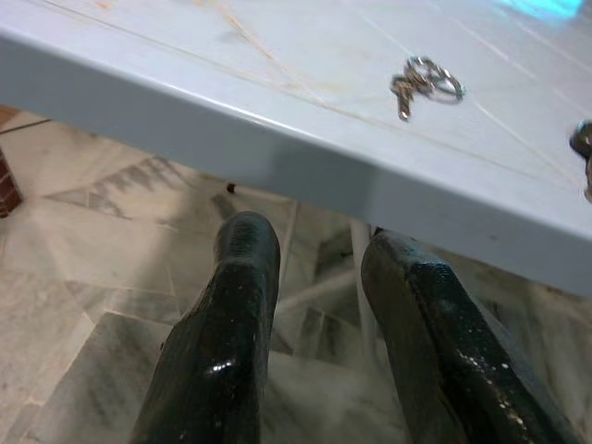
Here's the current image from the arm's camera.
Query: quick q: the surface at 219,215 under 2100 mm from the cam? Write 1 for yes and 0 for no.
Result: 1
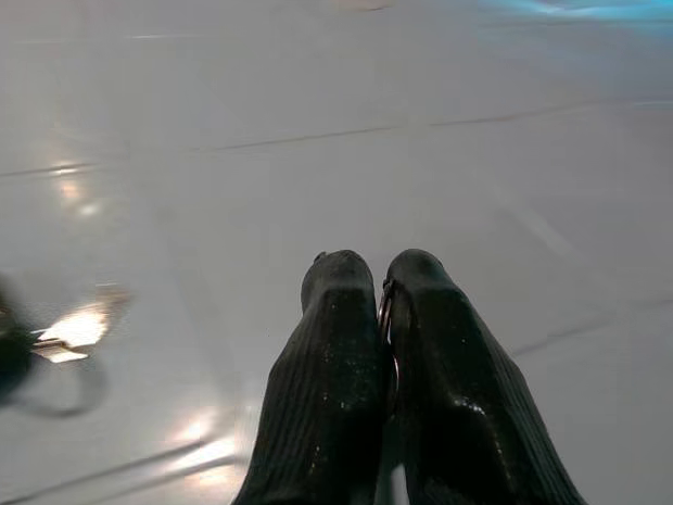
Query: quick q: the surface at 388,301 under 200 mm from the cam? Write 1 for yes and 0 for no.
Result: 1
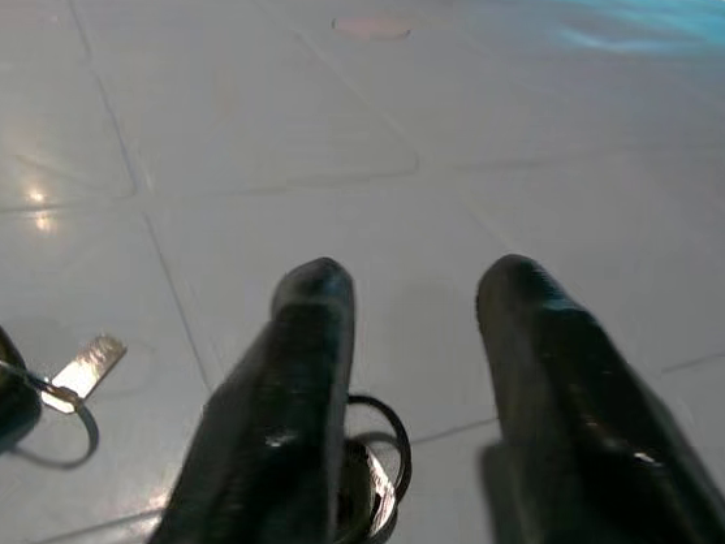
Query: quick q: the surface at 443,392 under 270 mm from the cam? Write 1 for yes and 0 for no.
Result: 1
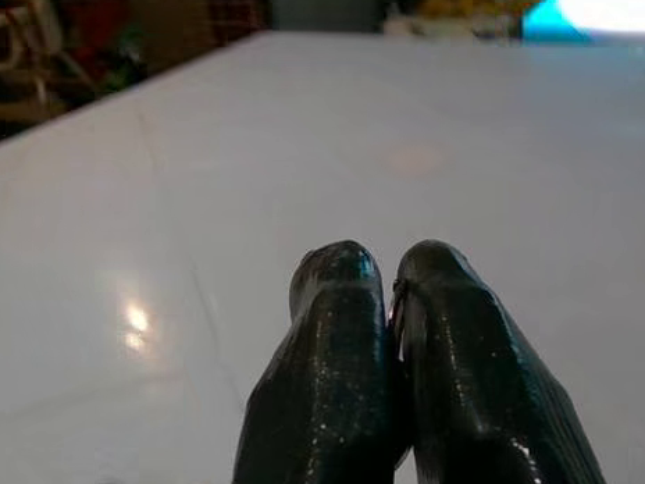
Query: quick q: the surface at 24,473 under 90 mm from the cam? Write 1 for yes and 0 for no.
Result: 0
